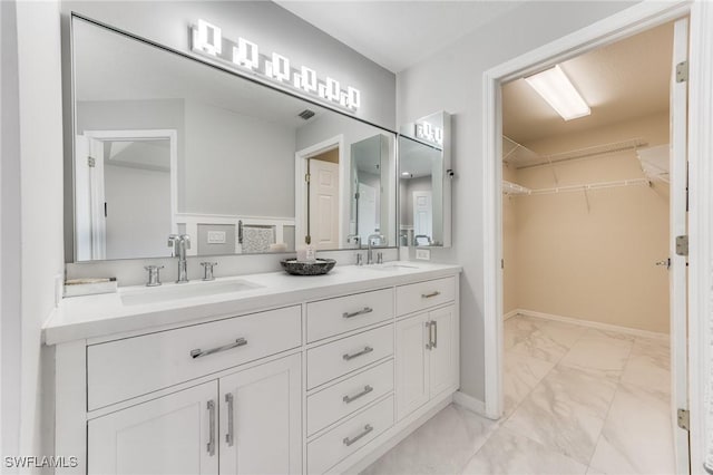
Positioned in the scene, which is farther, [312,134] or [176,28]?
[312,134]

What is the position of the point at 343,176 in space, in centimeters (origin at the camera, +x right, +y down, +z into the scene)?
(-9, -43, 212)

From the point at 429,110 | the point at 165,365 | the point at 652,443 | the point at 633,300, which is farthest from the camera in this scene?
the point at 633,300

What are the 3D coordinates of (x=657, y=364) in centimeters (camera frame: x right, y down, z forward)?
(258, 108, 257)

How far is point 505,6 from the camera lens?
178 centimetres

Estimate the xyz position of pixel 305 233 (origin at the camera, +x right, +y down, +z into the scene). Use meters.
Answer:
(-0.33, -0.03, 1.92)

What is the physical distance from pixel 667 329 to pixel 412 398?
3.23 meters

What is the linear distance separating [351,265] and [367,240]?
26cm

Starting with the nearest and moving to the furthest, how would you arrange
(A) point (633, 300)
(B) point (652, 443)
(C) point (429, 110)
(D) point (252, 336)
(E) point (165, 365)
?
1. (E) point (165, 365)
2. (D) point (252, 336)
3. (B) point (652, 443)
4. (C) point (429, 110)
5. (A) point (633, 300)

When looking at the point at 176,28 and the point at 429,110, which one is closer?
the point at 176,28

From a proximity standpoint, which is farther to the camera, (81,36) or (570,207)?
(570,207)

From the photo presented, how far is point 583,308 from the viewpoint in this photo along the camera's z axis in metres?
3.65

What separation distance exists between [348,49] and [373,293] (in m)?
1.78

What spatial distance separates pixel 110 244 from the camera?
129 centimetres

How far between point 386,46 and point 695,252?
6.80 ft

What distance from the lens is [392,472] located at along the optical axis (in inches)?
56.1

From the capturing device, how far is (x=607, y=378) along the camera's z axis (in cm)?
232

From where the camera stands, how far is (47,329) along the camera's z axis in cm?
74

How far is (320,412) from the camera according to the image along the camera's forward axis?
1.24 meters

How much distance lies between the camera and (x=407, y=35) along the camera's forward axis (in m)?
2.04

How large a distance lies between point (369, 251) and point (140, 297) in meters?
1.41

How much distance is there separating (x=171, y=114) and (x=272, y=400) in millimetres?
1376

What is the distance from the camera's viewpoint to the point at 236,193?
64.7 inches
